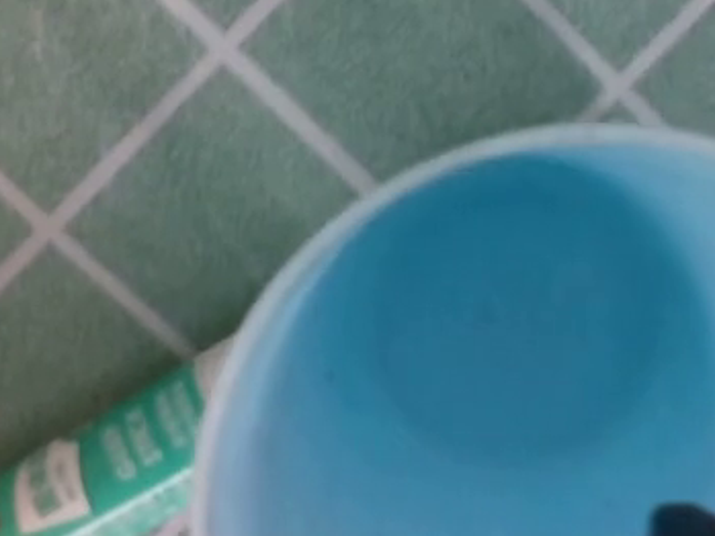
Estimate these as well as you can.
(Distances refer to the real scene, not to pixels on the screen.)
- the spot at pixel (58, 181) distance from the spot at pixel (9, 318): 2.6 centimeters.
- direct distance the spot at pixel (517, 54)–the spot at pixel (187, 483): 9.4 centimeters.
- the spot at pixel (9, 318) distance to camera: 22.4 centimeters.
